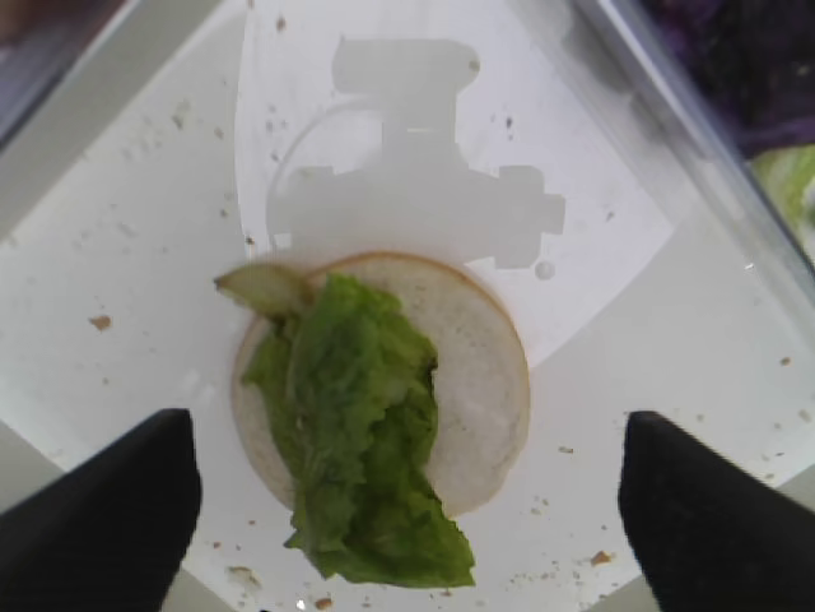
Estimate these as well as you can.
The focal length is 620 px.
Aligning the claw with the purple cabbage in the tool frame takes 8.2 centimetres to the right and 7.1 centimetres up.
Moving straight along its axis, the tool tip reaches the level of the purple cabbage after 6.4 centimetres.
